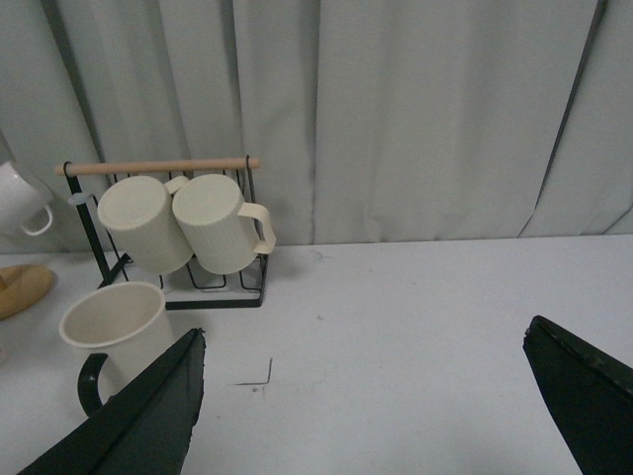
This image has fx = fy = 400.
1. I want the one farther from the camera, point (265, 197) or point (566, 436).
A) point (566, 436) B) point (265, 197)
B)
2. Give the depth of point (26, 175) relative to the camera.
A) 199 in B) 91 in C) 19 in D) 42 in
C)
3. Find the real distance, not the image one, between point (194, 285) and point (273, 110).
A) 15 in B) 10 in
B)
